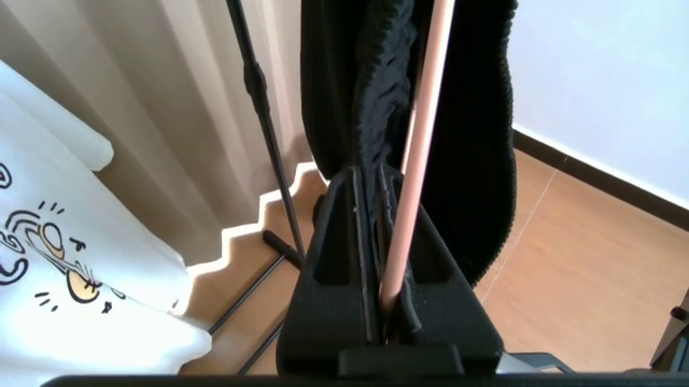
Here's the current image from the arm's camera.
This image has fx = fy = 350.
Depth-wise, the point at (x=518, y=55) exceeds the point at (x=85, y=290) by 0.8 m.
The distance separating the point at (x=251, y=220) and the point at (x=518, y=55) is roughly 1.2 m.
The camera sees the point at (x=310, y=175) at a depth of 1.5 m.
